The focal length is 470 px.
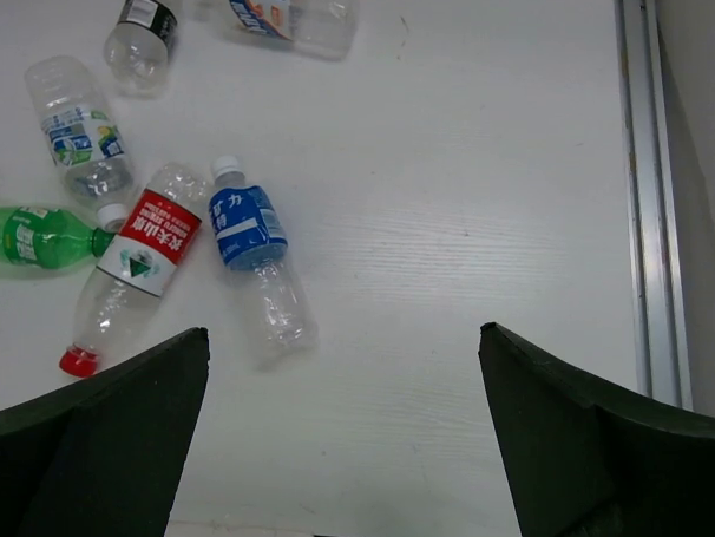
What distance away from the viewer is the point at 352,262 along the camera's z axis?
496 millimetres

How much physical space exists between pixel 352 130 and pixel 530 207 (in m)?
0.217

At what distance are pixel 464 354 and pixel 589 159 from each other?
0.876 ft

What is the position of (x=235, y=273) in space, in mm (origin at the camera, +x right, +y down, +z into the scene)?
(-129, 5, 493)

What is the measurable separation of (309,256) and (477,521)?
30.7 centimetres

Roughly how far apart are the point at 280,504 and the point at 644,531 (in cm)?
43.2

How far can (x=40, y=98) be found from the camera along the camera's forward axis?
1.585 ft

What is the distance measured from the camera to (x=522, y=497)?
11.0 centimetres

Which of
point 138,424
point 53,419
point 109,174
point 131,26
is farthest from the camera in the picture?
point 131,26

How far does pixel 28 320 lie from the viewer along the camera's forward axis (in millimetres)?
482

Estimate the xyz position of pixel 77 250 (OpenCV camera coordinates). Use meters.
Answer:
(-0.287, -0.018, 0.475)

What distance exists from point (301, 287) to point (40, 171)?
0.327 metres

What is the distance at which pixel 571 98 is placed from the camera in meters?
0.546

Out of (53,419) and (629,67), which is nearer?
(53,419)

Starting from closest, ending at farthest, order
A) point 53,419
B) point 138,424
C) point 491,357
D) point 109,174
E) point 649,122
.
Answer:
1. point 53,419
2. point 138,424
3. point 491,357
4. point 109,174
5. point 649,122

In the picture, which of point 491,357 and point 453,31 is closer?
point 491,357

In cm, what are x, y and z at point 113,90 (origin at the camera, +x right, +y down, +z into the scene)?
(-28.8, -21.0, 55.0)

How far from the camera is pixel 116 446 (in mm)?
93

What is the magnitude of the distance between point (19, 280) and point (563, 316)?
57.6 centimetres

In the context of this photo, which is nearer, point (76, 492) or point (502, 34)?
point (76, 492)

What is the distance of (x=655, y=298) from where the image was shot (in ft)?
1.610

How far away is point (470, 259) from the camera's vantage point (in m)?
0.497

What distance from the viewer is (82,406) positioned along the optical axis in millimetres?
85
